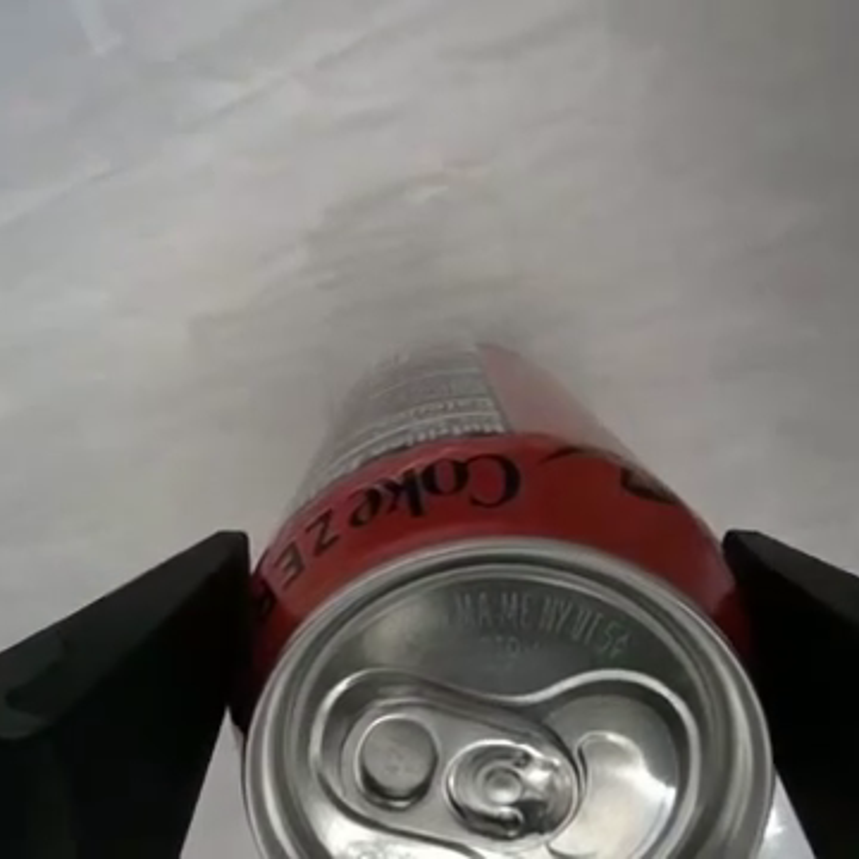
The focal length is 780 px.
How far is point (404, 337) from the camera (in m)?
0.19
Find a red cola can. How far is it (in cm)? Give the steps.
Position in the image: (497, 707)
Edge pixels: (254, 602), (736, 602)
Size in pixels = 736 - 254 = 482 px
Actual size ~ 5.2 cm
Distance from the camera = focal length * actual size / size in pixels = 780 * 5.2 / 482 = 8.4 cm
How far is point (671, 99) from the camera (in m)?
0.18
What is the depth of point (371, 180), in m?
0.18
